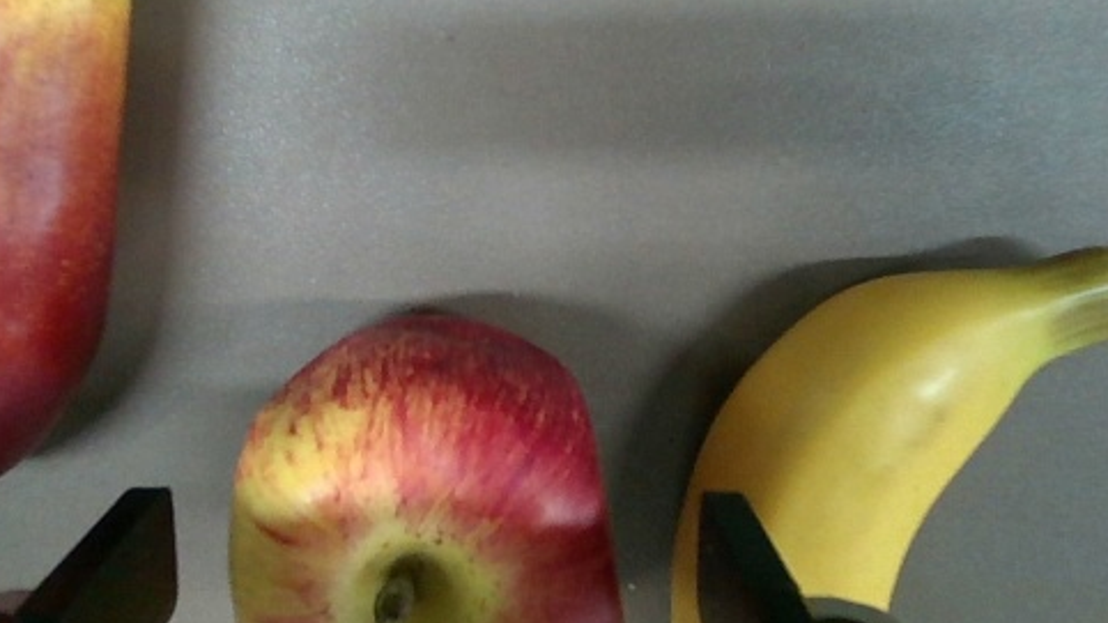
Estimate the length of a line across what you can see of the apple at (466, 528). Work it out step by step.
Actual size ≈ 5.8 cm
Opposite edges: (231, 528), (608, 528)
Size in pixels = 608 - 231 = 377 px
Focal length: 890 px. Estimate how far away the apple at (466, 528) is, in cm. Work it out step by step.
Distance from the camera = focal length * actual size / size in pixels = 890 * 5.8 / 377 = 13.7 cm
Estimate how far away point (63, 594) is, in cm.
11.7
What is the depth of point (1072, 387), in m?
0.19
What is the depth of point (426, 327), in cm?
16.7
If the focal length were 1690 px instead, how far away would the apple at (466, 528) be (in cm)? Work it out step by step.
Distance from the camera = focal length * actual size / size in pixels = 1690 * 5.8 / 377 = 26.0 cm
